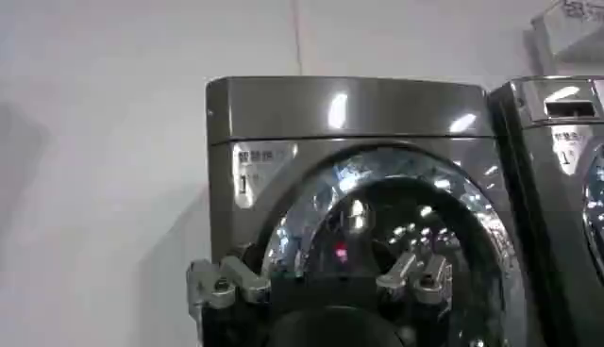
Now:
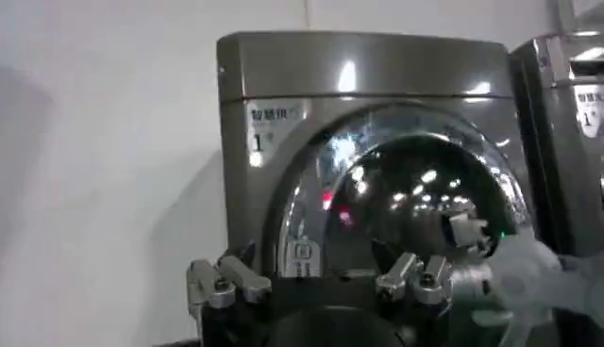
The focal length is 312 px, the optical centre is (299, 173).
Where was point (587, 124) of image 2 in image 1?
[565, 163]
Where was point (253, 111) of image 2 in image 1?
[240, 153]
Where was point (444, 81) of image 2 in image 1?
[426, 122]
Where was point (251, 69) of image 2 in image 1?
[239, 112]
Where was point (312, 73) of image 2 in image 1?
[299, 116]
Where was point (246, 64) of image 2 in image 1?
[235, 108]
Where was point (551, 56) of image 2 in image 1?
[528, 97]
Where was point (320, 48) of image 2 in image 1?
[306, 92]
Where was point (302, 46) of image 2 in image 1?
[289, 91]
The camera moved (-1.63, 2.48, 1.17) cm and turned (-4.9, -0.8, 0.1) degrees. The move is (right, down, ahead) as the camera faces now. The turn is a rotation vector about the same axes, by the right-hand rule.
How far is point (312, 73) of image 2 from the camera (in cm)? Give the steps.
In image 1: (299, 116)
Lens distortion: small
With the camera's turn undone = (299, 116) rotated by (4.9, 0.8, -0.1) degrees = (303, 88)
Shift in y = 88 - 73 = 15 px
Pixels from centre = 88 - 173 = -85 px
Depth = (focal length * move down - pixels from centre * move ahead) / shift = (312 * 2.48 - (-85) * 1.17) / 15 = (773.76 - (-99.45)) / 15 = 873.21 / 15 = 58.2 cm
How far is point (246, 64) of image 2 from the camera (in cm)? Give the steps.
In image 1: (235, 108)
Lens distortion: small
With the camera's turn undone = (235, 108) rotated by (4.9, 0.8, -0.1) degrees = (238, 80)
Shift in y = 80 - 64 = 16 px
Pixels from centre = 80 - 173 = -93 px
Depth = (focal length * move down - pixels from centre * move ahead) / shift = (312 * 2.48 - (-93) * 1.17) / 16 = (773.76 - (-108.81)) / 16 = 882.57 / 16 = 55.2 cm
